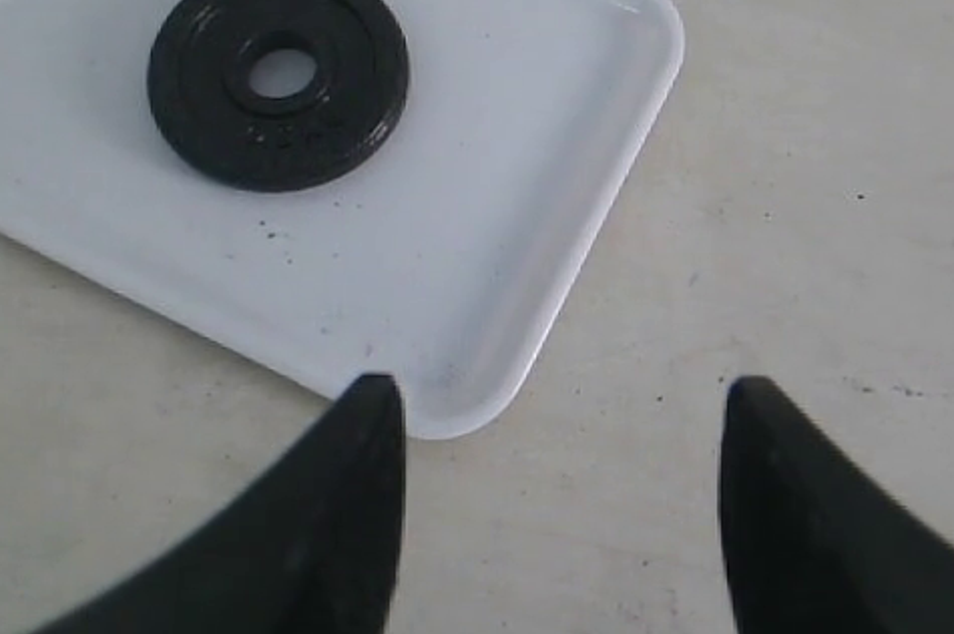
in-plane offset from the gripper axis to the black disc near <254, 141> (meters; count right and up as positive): -0.112, -0.036
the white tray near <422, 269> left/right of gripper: left
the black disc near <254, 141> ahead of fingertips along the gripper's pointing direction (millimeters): 229
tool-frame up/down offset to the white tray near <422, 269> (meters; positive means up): -0.079
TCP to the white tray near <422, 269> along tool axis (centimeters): 21.3
